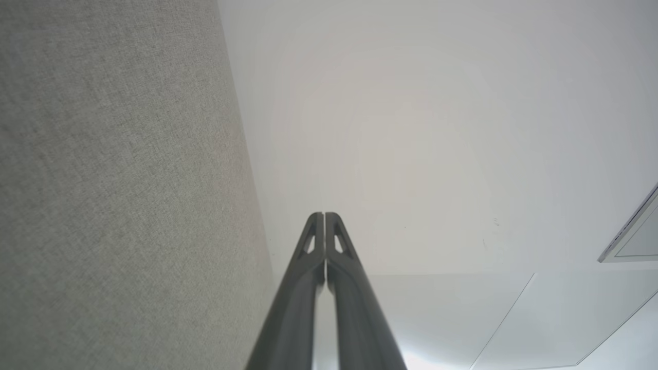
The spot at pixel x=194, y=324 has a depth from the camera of 235 millimeters.
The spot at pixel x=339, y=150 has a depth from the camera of 531 millimeters.
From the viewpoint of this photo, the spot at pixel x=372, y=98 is 475 millimeters away.
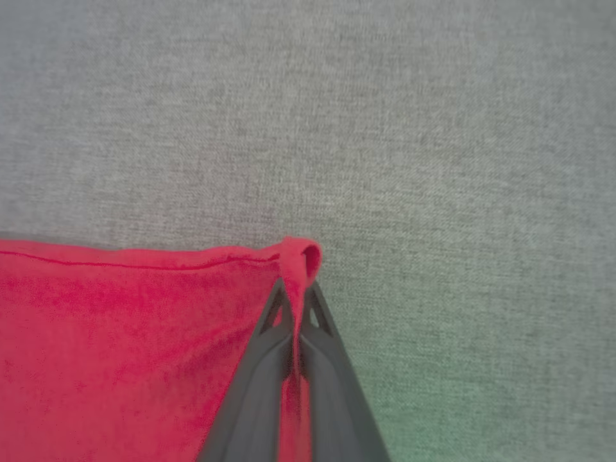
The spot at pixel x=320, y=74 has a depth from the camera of 127 millimeters.
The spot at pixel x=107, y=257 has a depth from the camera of 111 millimeters.
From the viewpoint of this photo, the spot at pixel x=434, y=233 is 111 millimeters away.
